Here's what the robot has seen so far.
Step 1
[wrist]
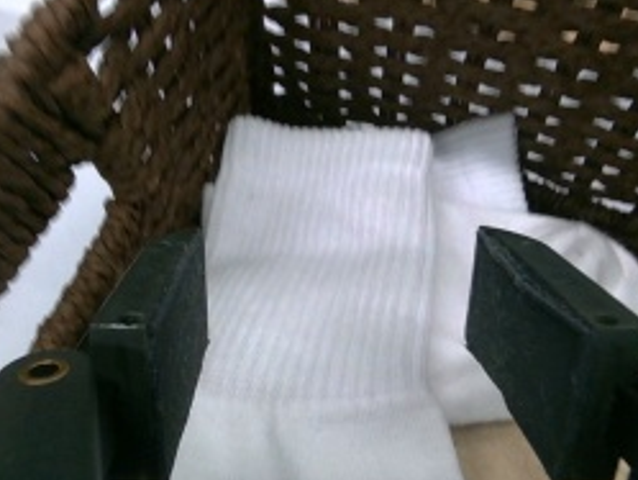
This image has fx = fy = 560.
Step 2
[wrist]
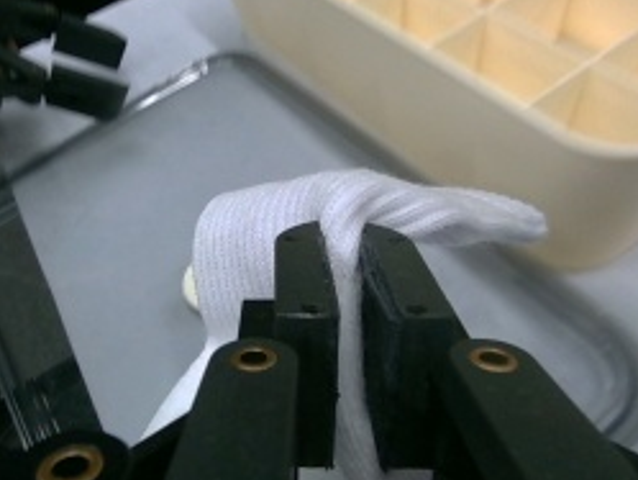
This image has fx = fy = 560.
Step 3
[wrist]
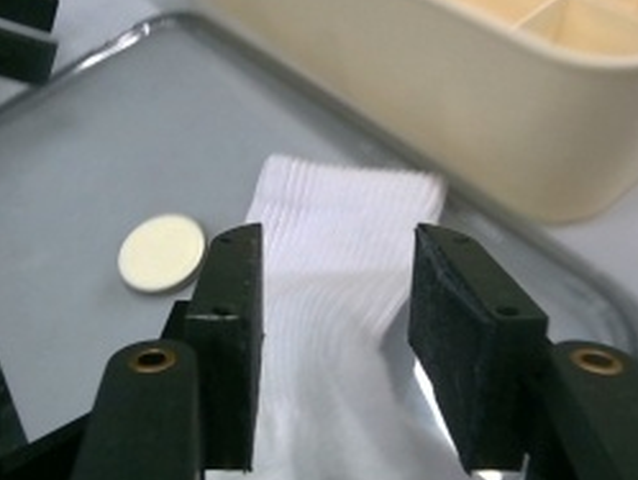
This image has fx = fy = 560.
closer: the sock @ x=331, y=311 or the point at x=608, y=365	The point at x=608, y=365
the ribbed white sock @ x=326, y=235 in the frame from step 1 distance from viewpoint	17 centimetres
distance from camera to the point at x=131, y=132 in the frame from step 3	27 centimetres
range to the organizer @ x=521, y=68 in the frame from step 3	16 centimetres
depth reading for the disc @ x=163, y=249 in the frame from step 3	21 centimetres
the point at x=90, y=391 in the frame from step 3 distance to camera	19 centimetres
